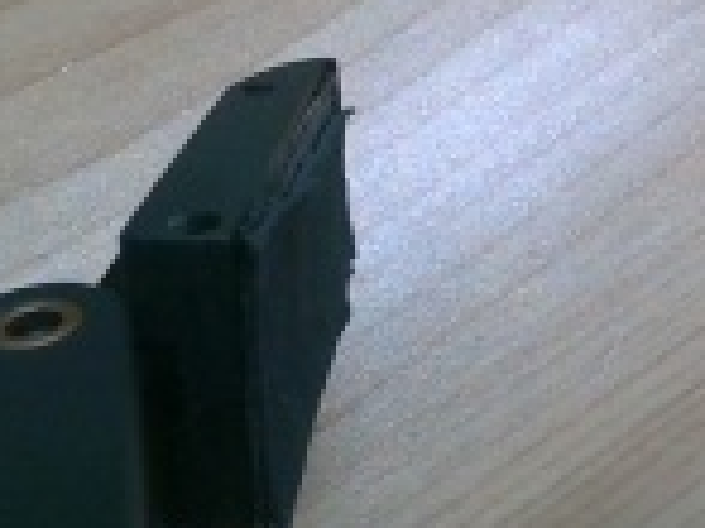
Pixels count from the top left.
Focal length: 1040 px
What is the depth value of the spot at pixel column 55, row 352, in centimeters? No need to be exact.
~7 centimeters
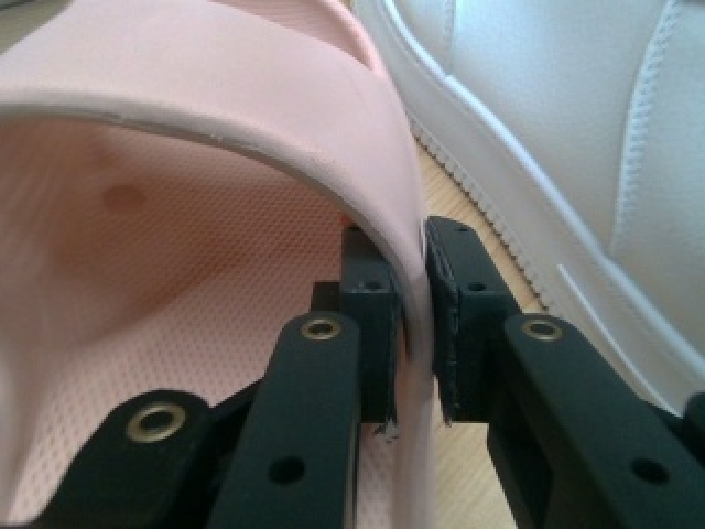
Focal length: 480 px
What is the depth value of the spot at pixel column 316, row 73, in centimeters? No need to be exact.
~10 centimeters
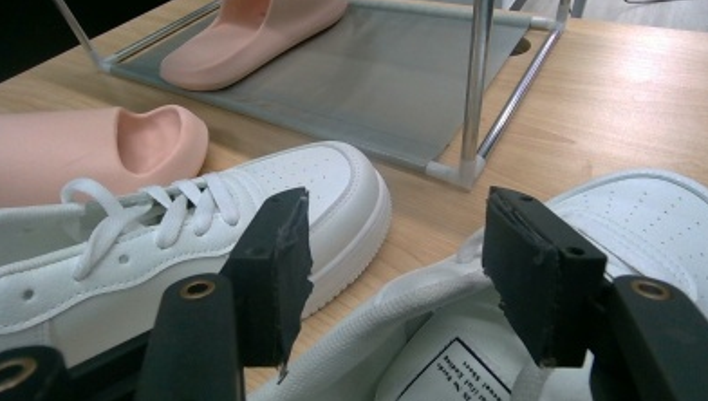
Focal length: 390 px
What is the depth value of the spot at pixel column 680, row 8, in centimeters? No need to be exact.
~160 centimeters
